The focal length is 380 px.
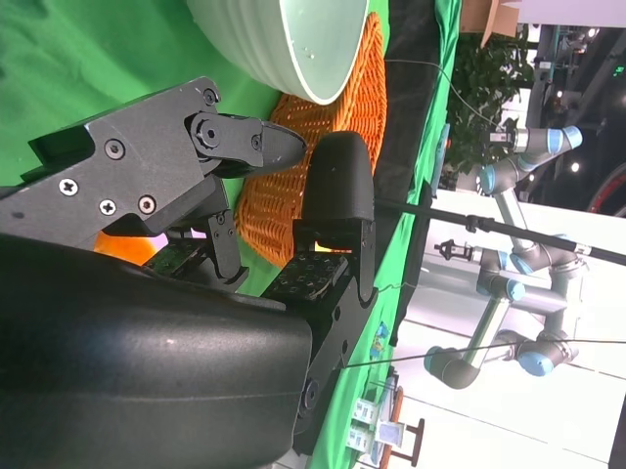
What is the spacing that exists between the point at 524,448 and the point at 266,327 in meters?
2.16

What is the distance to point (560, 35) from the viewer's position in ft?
16.18

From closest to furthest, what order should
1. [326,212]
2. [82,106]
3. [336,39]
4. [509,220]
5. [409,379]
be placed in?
[326,212] → [82,106] → [336,39] → [509,220] → [409,379]

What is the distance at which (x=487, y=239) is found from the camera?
201.0cm

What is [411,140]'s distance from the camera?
1017mm

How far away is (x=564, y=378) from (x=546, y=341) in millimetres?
375

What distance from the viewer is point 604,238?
1.84m

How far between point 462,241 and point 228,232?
6.801 ft

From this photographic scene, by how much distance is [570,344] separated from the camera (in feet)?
5.04

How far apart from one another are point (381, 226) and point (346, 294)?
844 millimetres

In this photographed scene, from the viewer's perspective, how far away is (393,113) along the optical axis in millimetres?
1048

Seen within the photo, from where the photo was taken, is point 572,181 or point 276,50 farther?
point 572,181

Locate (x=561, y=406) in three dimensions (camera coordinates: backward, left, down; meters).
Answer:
(-1.742, -1.133, 0.806)

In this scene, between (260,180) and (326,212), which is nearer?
(326,212)

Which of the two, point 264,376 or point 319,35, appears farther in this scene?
point 319,35

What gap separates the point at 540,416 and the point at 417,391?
1.852 ft

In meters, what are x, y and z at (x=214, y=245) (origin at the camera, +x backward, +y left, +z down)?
(-0.140, 0.038, 0.005)

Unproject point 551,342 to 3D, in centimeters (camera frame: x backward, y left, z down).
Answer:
(-153.6, -95.4, 44.6)

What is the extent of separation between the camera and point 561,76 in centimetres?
498.7

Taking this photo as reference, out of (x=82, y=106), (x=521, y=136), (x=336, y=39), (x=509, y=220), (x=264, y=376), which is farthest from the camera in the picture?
(x=509, y=220)

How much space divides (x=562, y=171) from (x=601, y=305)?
4012mm

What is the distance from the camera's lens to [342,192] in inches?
4.90

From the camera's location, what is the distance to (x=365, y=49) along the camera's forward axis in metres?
0.36
